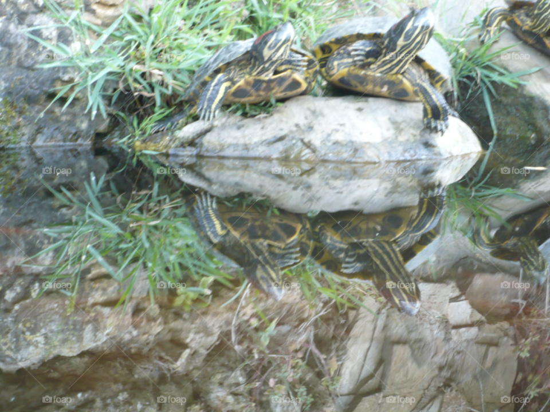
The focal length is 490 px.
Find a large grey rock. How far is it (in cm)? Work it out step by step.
Pixel: (325, 155)
Edge pixels: (157, 158), (478, 151)
Span in the image = √((478 − 157)² + (158 − 151)²) = 321 px
True span ≈ 46.1 cm
Depth = focal length × true span / span in the image = 490 × 46.1 / 321 = 70.4 cm
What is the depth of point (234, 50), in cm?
66.7
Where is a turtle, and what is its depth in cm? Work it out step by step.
Pixel: (250, 74)
Edge pixels: (153, 128), (309, 52)
Span in the image = √((309 − 153)² + (128 − 52)²) = 174 px
True span ≈ 24.0 cm
Depth = focal length × true span / span in the image = 490 × 24.0 / 174 = 67.6 cm
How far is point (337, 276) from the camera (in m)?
0.385
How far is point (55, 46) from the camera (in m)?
0.732
